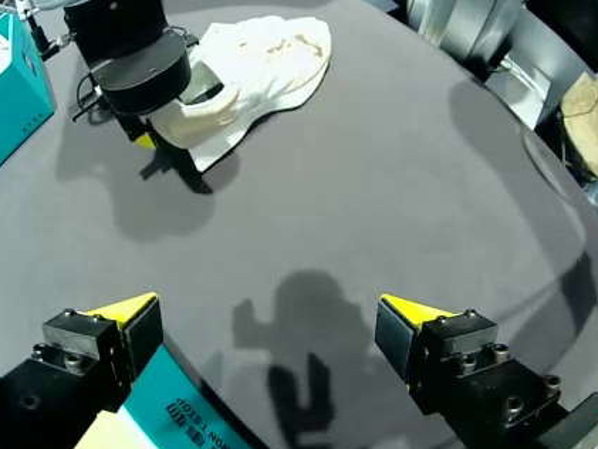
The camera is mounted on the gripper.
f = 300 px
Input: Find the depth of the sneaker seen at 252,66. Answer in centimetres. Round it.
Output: 29 centimetres
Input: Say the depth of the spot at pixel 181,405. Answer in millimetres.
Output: 210 millimetres
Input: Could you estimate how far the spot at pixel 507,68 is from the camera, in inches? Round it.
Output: 29 inches
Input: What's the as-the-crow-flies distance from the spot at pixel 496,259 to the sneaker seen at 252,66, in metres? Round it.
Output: 0.38 metres
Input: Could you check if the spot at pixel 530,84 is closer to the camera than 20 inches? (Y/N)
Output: N
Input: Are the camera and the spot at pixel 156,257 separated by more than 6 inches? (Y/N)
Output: Y
